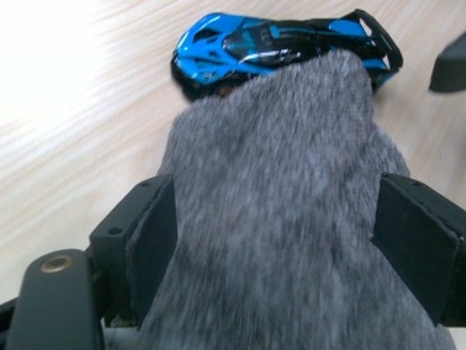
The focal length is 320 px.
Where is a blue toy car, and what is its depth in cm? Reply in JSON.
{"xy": [235, 47], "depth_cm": 20.0}
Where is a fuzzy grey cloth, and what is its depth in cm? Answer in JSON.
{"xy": [281, 282], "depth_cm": 11.1}
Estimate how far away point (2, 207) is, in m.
0.14
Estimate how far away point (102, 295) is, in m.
0.07
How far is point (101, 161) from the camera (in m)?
0.17
